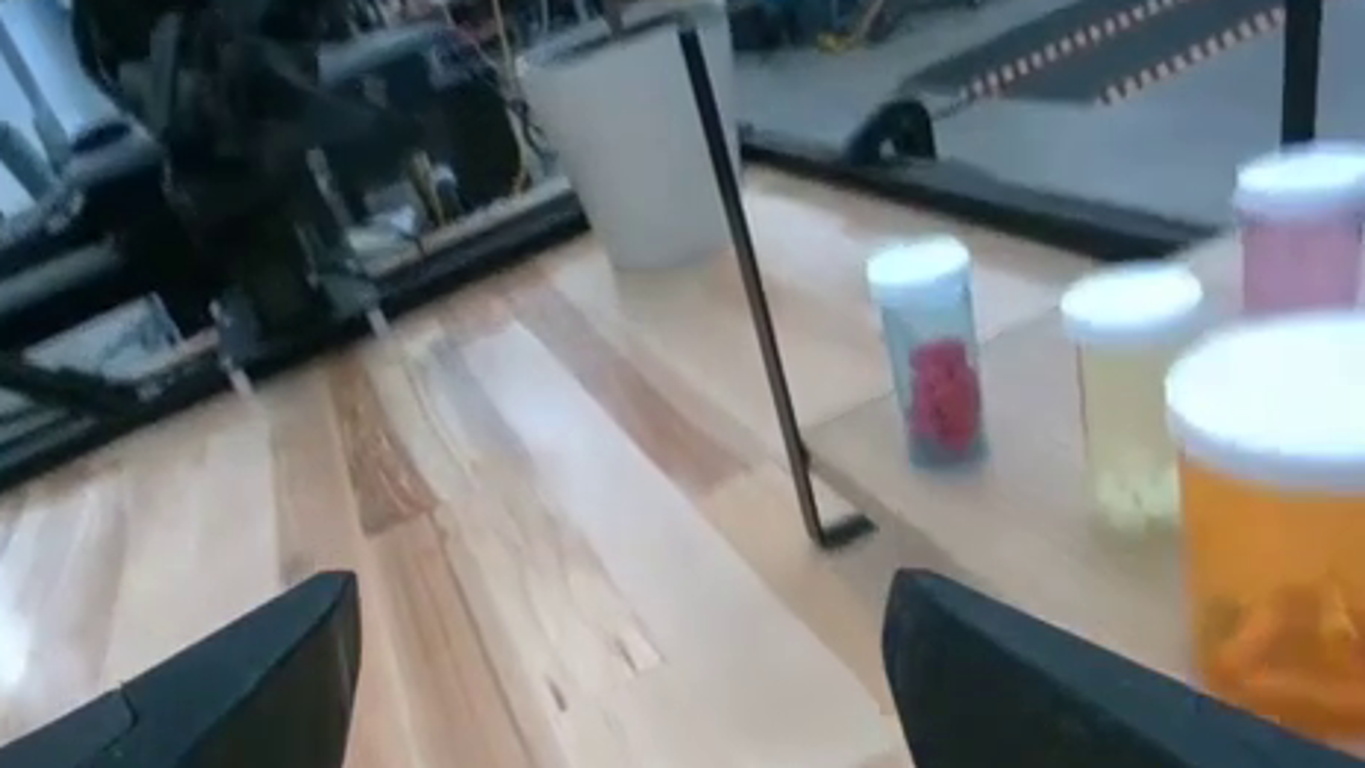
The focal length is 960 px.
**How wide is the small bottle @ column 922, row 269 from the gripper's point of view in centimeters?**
2 cm

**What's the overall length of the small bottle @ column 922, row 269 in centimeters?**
7 cm

